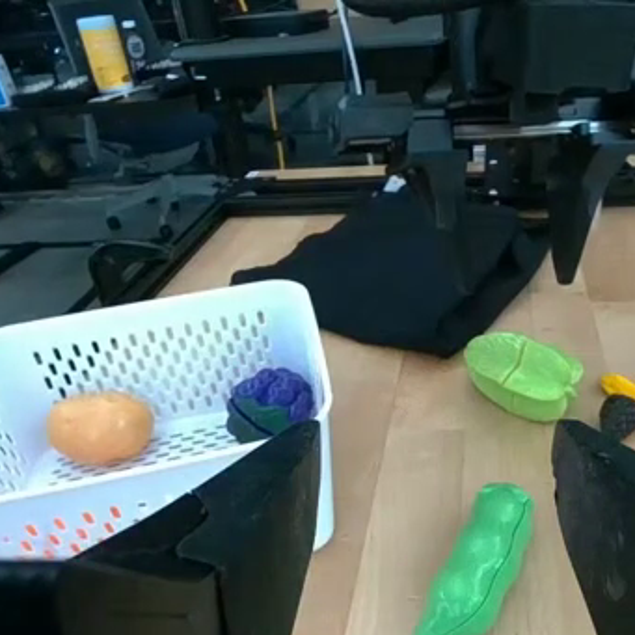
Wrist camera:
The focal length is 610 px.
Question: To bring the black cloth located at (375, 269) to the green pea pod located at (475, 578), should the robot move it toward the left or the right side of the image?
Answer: right

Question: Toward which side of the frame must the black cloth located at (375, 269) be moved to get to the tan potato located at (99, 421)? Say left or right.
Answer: left

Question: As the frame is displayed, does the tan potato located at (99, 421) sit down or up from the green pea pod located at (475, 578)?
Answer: up

